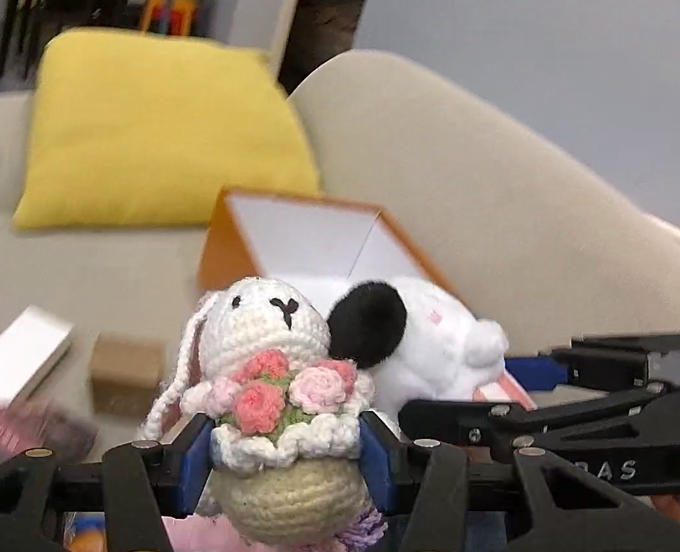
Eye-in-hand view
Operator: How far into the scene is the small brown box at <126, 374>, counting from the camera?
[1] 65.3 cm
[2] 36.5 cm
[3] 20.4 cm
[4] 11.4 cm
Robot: [2]
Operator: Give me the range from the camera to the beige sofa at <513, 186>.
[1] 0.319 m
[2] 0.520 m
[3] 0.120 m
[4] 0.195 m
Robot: [2]
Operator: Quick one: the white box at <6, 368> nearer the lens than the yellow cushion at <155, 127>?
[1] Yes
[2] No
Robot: [1]
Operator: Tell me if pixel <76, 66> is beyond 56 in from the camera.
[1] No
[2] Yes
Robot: [1]
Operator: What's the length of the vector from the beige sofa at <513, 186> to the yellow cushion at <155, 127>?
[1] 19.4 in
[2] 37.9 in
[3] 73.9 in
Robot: [1]
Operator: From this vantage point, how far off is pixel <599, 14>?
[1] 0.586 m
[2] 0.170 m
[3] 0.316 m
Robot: [1]
